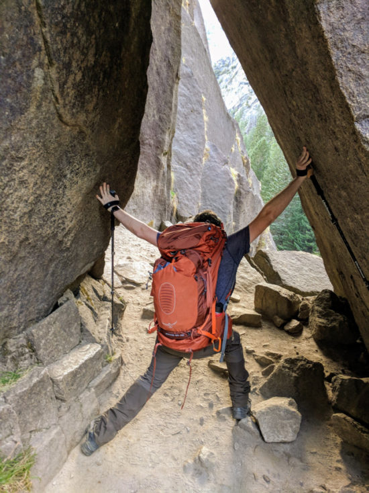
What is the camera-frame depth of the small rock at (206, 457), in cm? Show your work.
Edges: (206, 447), (206, 468)
True span parallel to the image plane ~ 22.6 cm
Span in the image = 468 - 447 = 21 px
Focal length ~ 340 px
Depth = focal length * true span / span in the image = 340 * 22.6 / 21 = 365.9 cm
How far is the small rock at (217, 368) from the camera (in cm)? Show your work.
Edges: (207, 363), (228, 372)
True span parallel to the image plane ~ 32.4 cm
Span in the image = sqrt((228 - 207)**2 + (372 - 363)**2) = 23 px
Depth = focal length * true span / span in the image = 340 * 32.4 / 23 = 479.0 cm
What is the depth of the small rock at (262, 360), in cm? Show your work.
Edges: (254, 354), (267, 366)
True span parallel to the image plane ~ 27.2 cm
Span in the image = sqrt((267 - 254)**2 + (366 - 354)**2) = 18 px
Depth = focal length * true span / span in the image = 340 * 27.2 / 18 = 513.8 cm
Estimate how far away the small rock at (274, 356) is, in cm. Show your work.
Edges: (265, 353), (281, 358)
True span parallel to the image plane ~ 26.9 cm
Span in the image = sqrt((281 - 265)**2 + (358 - 353)**2) = 17 px
Depth = focal length * true span / span in the image = 340 * 26.9 / 17 = 538.0 cm
